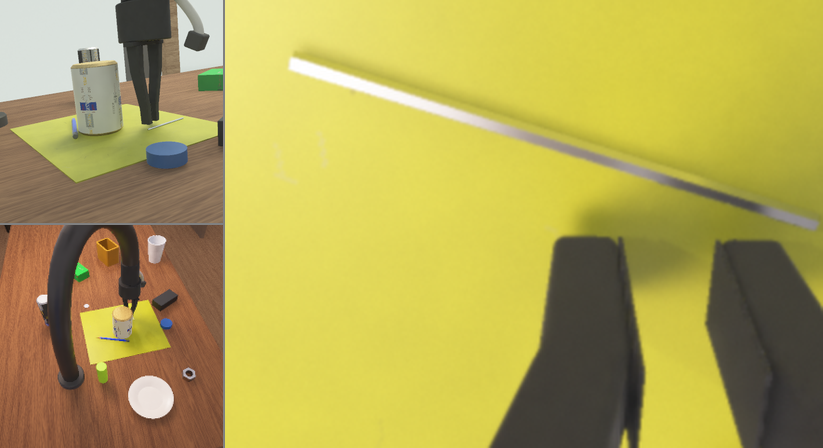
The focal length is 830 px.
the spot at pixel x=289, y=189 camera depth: 13 cm
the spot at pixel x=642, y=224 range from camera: 13 cm
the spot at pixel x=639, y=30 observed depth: 12 cm
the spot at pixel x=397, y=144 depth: 12 cm
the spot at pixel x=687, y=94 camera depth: 12 cm
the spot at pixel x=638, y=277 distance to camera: 14 cm
